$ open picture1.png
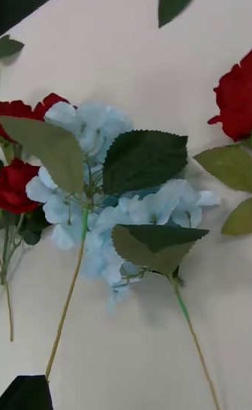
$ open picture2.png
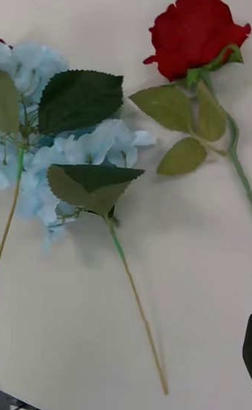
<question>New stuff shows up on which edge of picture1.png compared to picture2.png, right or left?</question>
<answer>left</answer>
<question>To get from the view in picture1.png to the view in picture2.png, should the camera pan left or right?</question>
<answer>right</answer>
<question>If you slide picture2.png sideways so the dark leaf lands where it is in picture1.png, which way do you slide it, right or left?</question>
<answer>right</answer>
